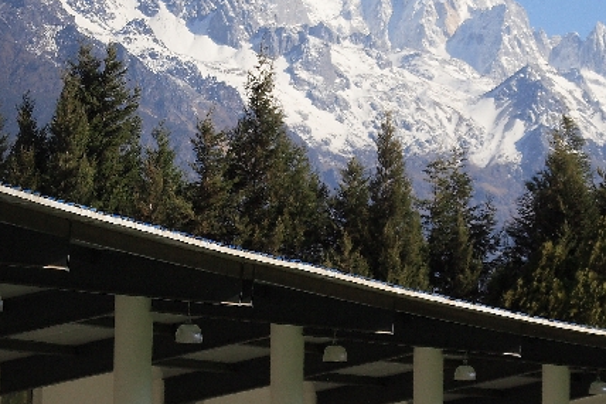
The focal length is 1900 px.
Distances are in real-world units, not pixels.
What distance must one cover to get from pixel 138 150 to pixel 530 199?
14139 millimetres

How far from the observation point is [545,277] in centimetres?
5795

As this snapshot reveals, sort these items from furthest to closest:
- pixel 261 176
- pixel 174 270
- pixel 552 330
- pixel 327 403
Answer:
pixel 261 176
pixel 327 403
pixel 552 330
pixel 174 270

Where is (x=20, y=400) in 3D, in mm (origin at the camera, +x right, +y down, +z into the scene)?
(-4359, 3057, 29173)

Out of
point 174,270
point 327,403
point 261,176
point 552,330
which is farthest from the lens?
point 261,176

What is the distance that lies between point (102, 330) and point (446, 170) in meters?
41.1

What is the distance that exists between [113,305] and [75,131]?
3399 cm

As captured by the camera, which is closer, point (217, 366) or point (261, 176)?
point (217, 366)

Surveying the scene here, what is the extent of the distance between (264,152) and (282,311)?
37661 millimetres

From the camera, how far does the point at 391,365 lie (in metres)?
34.2

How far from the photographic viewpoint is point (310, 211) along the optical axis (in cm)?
6223

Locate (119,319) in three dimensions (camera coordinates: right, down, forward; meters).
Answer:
(-2.23, 1.43, 23.07)

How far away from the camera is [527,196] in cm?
6740

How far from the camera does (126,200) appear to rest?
57946mm

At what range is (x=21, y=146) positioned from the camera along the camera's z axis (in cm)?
6050

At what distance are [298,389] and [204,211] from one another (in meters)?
31.8

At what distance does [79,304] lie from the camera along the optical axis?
78.7ft

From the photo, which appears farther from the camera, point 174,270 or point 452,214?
point 452,214

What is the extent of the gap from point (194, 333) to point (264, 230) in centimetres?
3714

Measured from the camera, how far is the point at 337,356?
25580 mm

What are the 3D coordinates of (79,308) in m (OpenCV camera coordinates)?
(-2.82, 1.34, 24.00)

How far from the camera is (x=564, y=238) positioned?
59228 mm

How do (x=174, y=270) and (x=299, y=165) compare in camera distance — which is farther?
(x=299, y=165)
